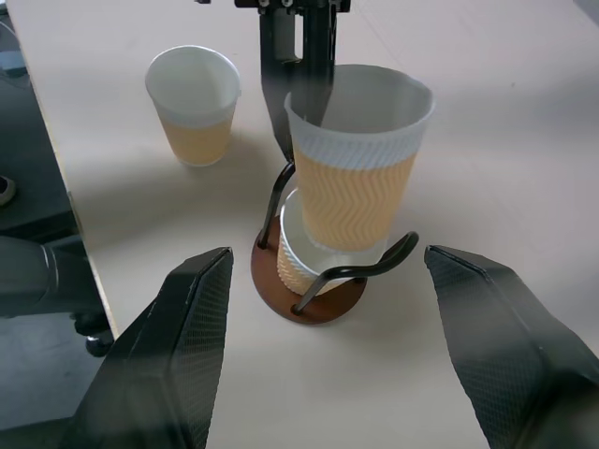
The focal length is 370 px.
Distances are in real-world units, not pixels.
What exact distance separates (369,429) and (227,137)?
10.91 inches

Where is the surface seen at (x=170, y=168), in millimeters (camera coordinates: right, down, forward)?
(-119, -55, 351)

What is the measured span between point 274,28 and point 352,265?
14.5 cm

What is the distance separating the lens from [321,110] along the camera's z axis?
7.33 inches

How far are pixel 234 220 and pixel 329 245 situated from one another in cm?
14.0

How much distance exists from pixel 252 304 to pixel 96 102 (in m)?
0.26

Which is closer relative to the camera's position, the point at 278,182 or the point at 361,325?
the point at 278,182

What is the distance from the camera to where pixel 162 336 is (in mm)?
62

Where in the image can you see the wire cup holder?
[309,296]

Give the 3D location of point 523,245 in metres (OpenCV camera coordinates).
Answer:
(0.238, 0.020, 0.382)

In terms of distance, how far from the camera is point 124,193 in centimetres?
33.5

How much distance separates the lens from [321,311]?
1.021ft

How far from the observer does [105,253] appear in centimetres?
31.1

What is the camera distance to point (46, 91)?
36.6cm

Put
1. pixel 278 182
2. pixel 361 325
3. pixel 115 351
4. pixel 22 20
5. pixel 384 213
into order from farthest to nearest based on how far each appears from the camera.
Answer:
pixel 22 20 → pixel 361 325 → pixel 278 182 → pixel 384 213 → pixel 115 351

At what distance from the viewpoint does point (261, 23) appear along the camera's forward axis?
17.2 centimetres

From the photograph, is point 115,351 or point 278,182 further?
point 278,182

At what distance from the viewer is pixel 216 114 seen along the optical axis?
0.983ft
